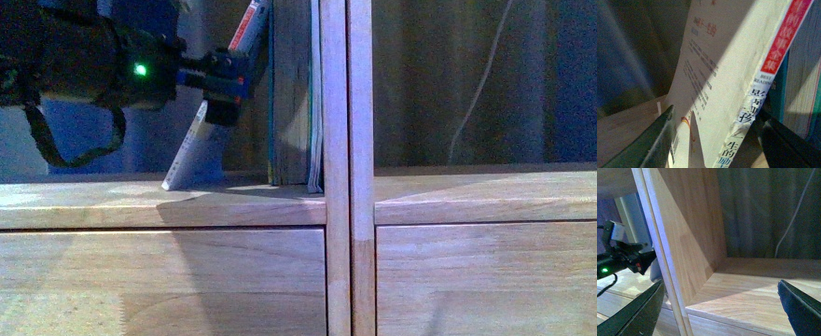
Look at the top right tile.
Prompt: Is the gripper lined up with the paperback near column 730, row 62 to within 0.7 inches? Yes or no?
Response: no

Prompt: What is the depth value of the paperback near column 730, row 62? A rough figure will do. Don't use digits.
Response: three inches

